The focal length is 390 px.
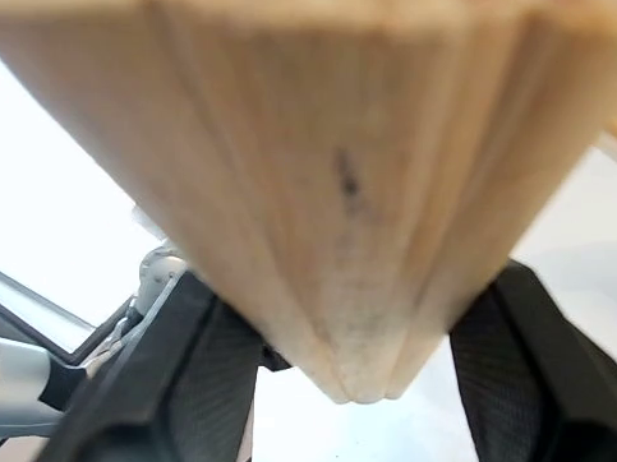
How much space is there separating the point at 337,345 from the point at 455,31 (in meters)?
0.06

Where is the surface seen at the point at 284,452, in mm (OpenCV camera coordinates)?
(-21, 198, 344)

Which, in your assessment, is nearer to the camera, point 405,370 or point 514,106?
point 514,106

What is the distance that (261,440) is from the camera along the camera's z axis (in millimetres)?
387

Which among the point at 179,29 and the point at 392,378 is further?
the point at 392,378

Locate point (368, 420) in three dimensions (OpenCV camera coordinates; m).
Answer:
(0.046, 0.145, 0.289)

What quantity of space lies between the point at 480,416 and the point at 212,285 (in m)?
0.05

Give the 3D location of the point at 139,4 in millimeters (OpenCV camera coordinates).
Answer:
(-19, -26, 47)

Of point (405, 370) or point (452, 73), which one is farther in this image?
point (405, 370)

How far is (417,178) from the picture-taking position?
50 millimetres

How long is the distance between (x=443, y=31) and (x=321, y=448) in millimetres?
329

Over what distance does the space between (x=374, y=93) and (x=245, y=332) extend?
1.94 inches

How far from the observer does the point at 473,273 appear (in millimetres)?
60

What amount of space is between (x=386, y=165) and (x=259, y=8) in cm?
2.3

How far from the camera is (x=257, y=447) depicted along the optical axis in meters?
0.38

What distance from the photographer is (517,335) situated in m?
0.06

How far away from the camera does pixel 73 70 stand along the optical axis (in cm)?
5.0

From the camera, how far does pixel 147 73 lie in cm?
4.9

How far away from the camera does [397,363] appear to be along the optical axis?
0.09 m

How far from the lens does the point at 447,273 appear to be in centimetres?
6.0

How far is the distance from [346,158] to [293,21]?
0.054 ft
